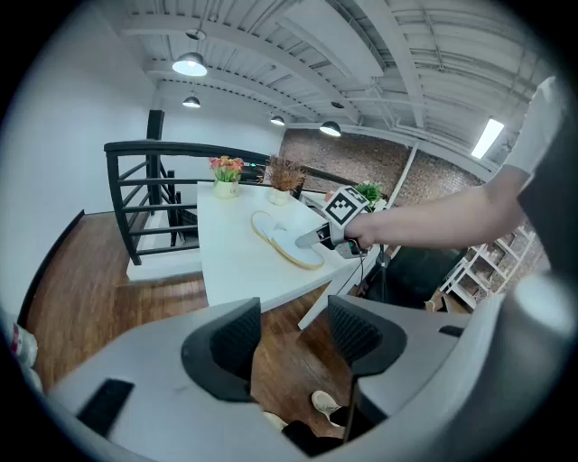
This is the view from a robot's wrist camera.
Along the camera's viewing axis, the slipper near column 282, row 239 is 41.9 centimeters out.
In this image, the depth of the surface at column 418, row 229 is roughly 20.8 centimeters.
The distance between the lens and the surface at column 246, row 289 is 26.7 centimeters.
When the surface at column 314, row 300 and the surface at column 223, row 114 are compared by distance to the camera, the closer is the surface at column 314, row 300.
When the surface at column 221, row 274 and the surface at column 408, row 182 are compared by camera distance, the farther is the surface at column 408, row 182.
Along the camera's viewing axis, the surface at column 268, row 280 is 30.8 centimeters out.
The 3D distance between the slipper near column 282, row 239 and the surface at column 221, row 274 comes to 20.3 centimeters.
